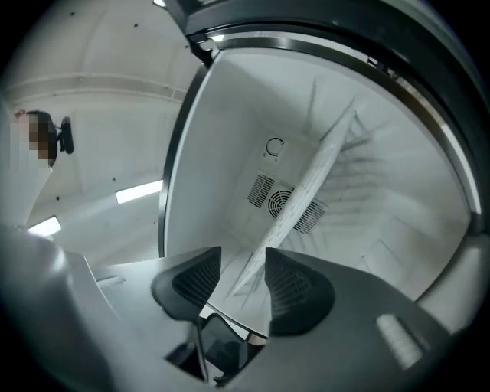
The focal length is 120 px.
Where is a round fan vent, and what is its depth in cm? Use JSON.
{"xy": [279, 197], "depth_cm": 28.0}
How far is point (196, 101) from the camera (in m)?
0.107
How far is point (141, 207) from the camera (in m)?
2.032
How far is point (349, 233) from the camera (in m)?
0.233
